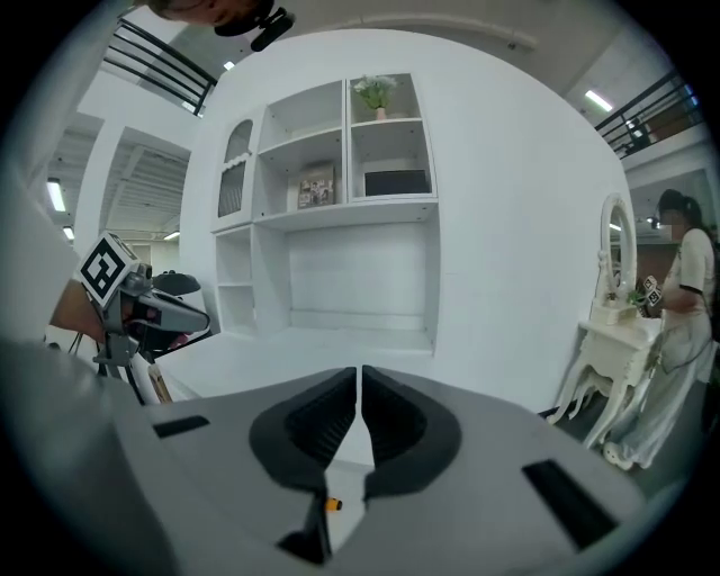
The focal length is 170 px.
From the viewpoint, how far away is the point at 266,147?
598mm

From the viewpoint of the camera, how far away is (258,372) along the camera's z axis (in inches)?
17.21

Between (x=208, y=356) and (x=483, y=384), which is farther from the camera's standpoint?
(x=483, y=384)

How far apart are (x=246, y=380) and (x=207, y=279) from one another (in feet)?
3.348

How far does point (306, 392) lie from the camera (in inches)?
2.88

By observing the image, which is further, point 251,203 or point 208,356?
point 251,203

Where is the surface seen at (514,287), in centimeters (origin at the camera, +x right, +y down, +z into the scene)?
(69.3, 1.1, 60.0)

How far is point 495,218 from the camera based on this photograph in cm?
55.5

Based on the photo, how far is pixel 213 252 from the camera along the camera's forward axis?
66.7 centimetres

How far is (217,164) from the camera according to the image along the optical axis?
604 millimetres

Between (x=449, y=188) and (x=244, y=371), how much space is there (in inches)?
36.89

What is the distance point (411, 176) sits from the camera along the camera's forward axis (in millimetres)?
486

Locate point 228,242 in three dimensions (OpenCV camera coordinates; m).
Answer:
(-0.661, -0.217, 0.731)

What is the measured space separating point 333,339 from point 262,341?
0.309 meters

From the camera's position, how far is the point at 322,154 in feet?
2.096

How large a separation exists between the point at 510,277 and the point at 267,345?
41.89 inches

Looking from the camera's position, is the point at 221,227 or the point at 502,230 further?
the point at 221,227
